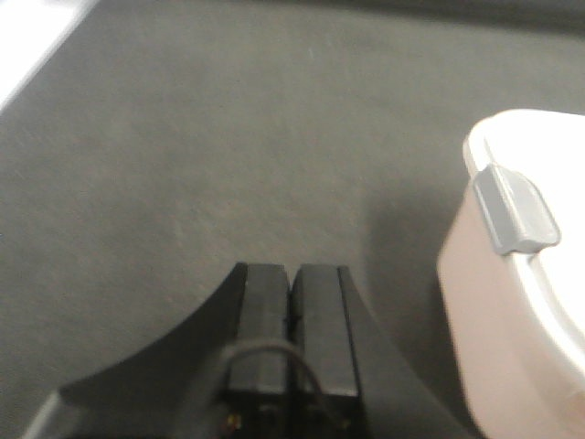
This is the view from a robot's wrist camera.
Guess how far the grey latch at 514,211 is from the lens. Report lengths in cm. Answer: 25.9 cm
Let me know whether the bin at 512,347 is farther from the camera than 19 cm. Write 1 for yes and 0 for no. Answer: 1
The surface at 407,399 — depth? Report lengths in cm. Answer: 7.0 cm
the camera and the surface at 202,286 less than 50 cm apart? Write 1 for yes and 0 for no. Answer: 1
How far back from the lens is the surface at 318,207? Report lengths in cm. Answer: 47.1 cm
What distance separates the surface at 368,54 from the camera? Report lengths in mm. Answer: 753 mm
